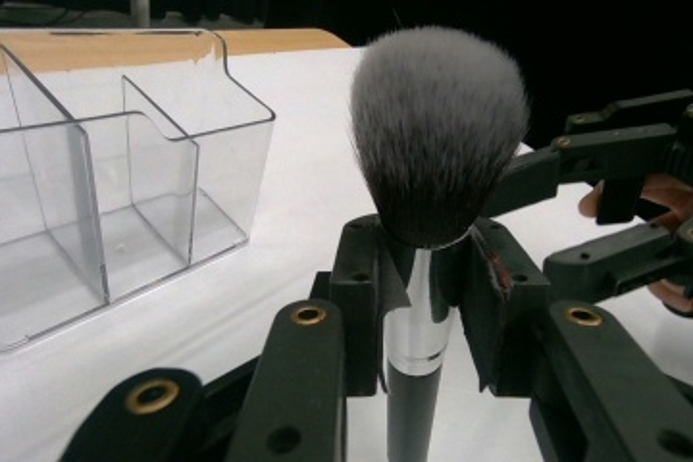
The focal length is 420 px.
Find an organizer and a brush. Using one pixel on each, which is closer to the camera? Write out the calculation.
Organizer: pixel (120, 139), depth ≈ 14.3 cm
Brush: pixel (439, 112), depth ≈ 6.8 cm
Depths: 6.8 < 14.3
Answer: brush
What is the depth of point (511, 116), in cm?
7.2
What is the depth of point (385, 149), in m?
0.07
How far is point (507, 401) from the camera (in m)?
0.24
